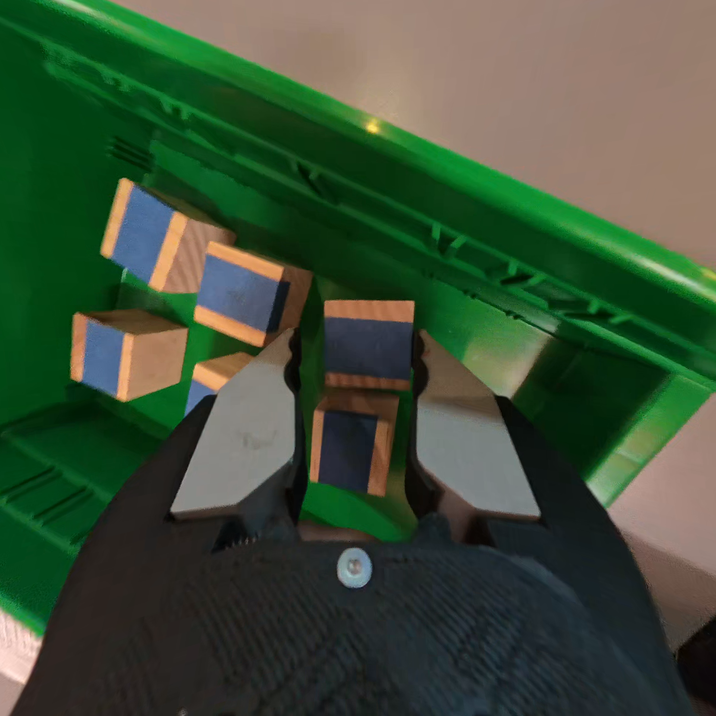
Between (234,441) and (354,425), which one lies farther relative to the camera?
(354,425)

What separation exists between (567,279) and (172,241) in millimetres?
158

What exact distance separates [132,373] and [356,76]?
0.193 meters

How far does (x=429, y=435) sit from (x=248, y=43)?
21.2 centimetres

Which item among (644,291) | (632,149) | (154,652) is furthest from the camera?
(632,149)

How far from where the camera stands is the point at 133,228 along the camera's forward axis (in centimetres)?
14.4

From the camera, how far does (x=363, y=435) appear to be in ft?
0.461

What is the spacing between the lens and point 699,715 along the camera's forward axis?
0.700m

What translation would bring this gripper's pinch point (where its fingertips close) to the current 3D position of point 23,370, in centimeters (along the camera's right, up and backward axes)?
(-19.3, -2.2, -2.1)

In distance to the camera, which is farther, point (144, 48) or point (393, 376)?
point (393, 376)

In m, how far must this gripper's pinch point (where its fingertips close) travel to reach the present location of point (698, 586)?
0.231

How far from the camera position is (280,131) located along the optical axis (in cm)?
7.6

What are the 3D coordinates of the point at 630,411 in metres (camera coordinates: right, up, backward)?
(0.100, -0.019, -0.110)

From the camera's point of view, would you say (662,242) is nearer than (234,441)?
No

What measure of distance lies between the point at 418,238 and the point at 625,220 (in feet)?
0.351

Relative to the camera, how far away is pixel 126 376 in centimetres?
16.4

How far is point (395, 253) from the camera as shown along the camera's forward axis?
0.144 m

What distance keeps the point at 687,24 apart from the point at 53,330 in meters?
0.336

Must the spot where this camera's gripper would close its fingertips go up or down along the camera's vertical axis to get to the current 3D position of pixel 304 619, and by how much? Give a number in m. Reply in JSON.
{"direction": "down", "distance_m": 0.053}

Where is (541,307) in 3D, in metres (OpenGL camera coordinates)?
(0.067, 0.019, -0.110)

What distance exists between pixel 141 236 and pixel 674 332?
202 millimetres

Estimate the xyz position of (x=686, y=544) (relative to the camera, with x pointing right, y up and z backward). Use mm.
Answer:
(175, -99, -160)

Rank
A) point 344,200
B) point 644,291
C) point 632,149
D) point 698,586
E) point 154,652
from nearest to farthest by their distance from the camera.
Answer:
1. point 154,652
2. point 644,291
3. point 344,200
4. point 632,149
5. point 698,586

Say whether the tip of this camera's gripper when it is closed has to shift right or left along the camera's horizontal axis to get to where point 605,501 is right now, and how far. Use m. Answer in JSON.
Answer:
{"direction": "right", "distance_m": 0.095}

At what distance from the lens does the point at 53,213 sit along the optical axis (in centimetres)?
14.9

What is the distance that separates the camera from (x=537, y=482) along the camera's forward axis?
6.7 cm

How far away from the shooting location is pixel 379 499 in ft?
0.629
